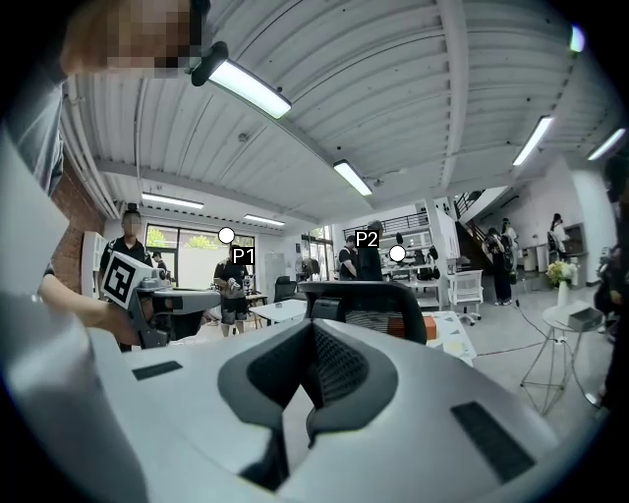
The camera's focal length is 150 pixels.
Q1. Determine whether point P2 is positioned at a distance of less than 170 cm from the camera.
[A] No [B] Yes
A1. [A] No

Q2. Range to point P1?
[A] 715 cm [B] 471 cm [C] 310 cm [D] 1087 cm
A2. [B] 471 cm

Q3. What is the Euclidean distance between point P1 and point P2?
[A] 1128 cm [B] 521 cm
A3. [B] 521 cm

